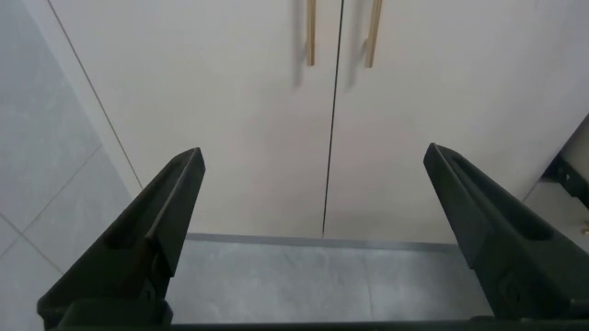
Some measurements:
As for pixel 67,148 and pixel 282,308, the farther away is pixel 282,308.
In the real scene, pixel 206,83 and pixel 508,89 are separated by 19.0 in, point to point.
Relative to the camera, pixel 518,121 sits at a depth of 20.2 in.
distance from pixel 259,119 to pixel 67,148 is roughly 12.8 in
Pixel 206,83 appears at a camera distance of 18.8 in.
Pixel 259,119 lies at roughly 20.7 in from the camera.
